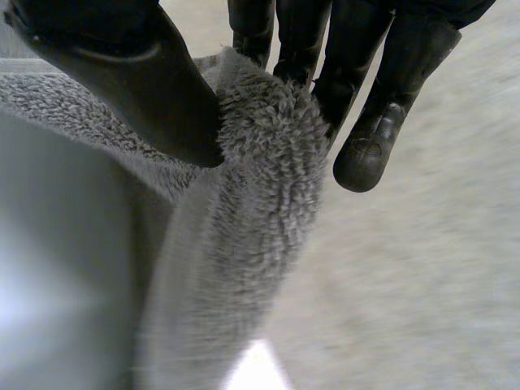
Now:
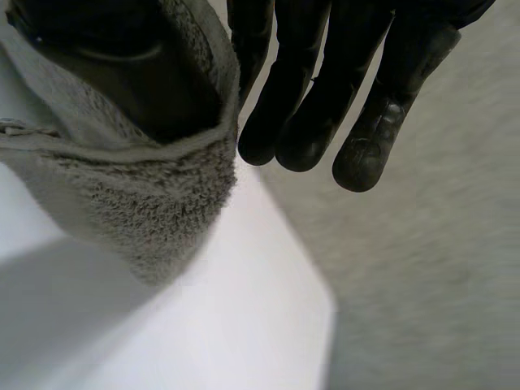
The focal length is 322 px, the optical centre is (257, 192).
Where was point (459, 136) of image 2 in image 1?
[511, 283]
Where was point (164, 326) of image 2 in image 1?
out of view
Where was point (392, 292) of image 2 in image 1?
out of view
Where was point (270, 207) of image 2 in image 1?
[264, 362]
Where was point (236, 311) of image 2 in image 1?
out of view
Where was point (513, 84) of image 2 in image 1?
out of view
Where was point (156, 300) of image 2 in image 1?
out of view
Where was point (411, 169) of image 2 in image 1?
[451, 322]
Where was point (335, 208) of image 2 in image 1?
[350, 368]
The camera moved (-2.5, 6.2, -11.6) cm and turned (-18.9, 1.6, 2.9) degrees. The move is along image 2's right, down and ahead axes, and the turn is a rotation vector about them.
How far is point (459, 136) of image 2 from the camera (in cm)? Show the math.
Match in image 1: (511, 283)
Lens distortion: small
With the camera's turn undone = (511, 283) rotated by (18.9, -1.6, -2.9) degrees = (491, 162)
Shift in x = 491 - 459 = 32 px
Pixels from centre = 491 - 257 = 234 px
Depth = (focal length * move right - pixels from centre * move ahead) / shift = (322 * (-2.5) - 234 * (-11.6)) / 32 = (-805 - (-2714.4)) / 32 = 1909.4 / 32 = 59.7 cm
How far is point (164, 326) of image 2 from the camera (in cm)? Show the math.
Match in image 1: out of view, so can't triangulate
Depth ≈ 32.2 cm
